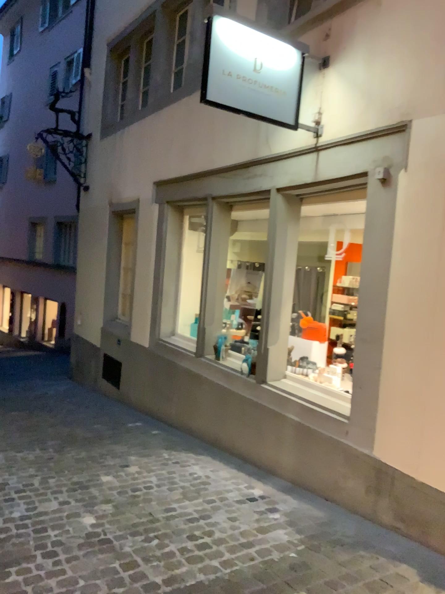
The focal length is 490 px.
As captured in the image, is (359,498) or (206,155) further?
(206,155)

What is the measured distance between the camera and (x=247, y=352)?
4.51m

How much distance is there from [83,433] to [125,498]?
68.5 inches

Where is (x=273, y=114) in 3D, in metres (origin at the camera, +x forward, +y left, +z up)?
(3.44, -0.36, 1.23)

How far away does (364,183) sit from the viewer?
341 centimetres

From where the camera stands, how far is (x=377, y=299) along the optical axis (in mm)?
3188

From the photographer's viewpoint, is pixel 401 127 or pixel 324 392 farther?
pixel 324 392

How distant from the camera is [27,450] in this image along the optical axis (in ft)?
14.3

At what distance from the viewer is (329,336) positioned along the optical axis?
192 inches

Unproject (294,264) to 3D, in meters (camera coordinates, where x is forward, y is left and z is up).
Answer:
(4.29, -0.63, 0.23)

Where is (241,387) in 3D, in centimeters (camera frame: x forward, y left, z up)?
(448, -18, -88)

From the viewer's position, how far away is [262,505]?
3291 millimetres

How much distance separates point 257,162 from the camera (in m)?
4.36

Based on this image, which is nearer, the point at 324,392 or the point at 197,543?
the point at 197,543

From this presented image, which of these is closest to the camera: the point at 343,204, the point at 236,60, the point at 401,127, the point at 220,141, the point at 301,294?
the point at 401,127

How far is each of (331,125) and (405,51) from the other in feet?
2.29

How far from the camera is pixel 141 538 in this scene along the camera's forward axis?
2818 mm

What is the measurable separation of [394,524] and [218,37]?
3.22 meters

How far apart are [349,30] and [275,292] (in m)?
2.04

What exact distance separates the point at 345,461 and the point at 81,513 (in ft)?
5.77

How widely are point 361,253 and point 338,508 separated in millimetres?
1717

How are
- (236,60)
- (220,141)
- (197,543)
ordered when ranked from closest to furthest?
(197,543) → (236,60) → (220,141)

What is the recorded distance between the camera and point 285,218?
4.20 metres
